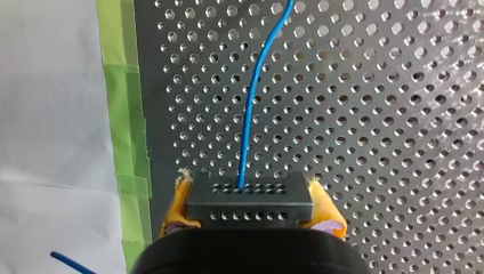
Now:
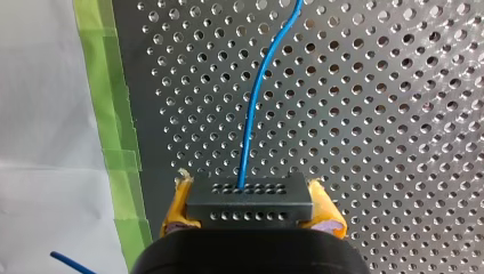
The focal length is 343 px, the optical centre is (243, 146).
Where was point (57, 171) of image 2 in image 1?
[71, 190]
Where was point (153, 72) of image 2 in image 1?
[170, 108]
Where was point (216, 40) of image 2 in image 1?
[232, 84]
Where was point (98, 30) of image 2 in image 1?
[122, 65]
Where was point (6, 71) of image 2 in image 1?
[30, 93]
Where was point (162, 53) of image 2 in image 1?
[180, 91]
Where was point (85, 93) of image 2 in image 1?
[104, 121]
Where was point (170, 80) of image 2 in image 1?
[186, 116]
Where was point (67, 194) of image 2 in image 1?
[79, 212]
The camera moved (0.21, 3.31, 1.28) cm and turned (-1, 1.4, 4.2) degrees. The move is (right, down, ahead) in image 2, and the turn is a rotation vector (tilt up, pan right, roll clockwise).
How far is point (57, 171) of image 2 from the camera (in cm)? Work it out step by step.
Same point in image 1: (71, 190)
Lens distortion: small
Corrected for the turn = (71, 190) rotated by (1, -1.4, -4.2) degrees = (64, 197)
Parallax in y = 197 - 171 = 26 px
Pixels from centre = 197 - 146 = 51 px
Depth = (focal length * move down - pixels from centre * move ahead) / parallax = (343 * 3.31 - 51 * 1.28) / 26 = (1135.33 - 65.28) / 26 = 1070.05 / 26 = 41.2 cm
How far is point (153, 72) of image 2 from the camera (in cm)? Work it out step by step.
Same point in image 1: (170, 108)
Lens distortion: small
Corrected for the turn = (170, 108) rotated by (1, -1.4, -4.2) degrees = (158, 108)
Parallax in y = 108 - 72 = 36 px
Pixels from centre = 108 - 146 = -38 px
Depth = (focal length * move down - pixels from centre * move ahead) / parallax = (343 * 3.31 - (-38) * 1.28) / 36 = (1135.33 - (-48.64)) / 36 = 1183.97 / 36 = 32.9 cm
